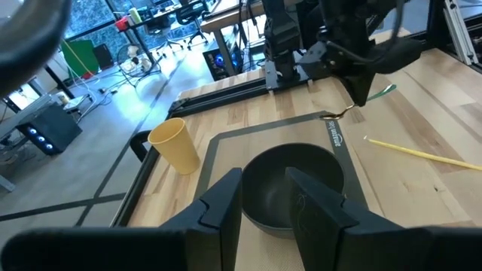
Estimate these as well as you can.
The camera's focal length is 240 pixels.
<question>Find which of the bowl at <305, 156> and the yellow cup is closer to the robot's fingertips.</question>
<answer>Out of the bowl and the yellow cup, the TCP is closer to the bowl.</answer>
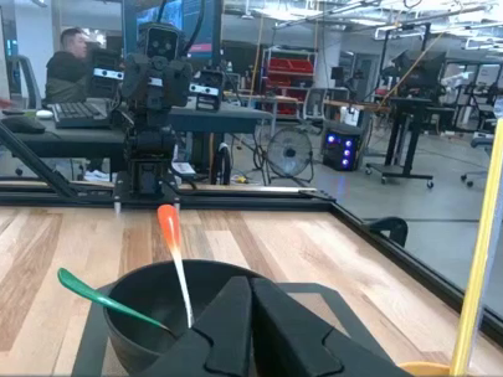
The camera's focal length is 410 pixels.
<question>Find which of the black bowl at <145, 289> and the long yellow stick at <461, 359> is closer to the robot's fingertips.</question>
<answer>Out of the black bowl and the long yellow stick at <461, 359>, the TCP is closer to the long yellow stick.</answer>
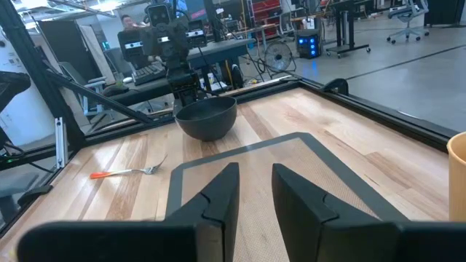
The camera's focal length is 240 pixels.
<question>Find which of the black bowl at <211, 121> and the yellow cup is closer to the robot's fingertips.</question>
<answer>Out of the black bowl and the yellow cup, the TCP is closer to the yellow cup.</answer>
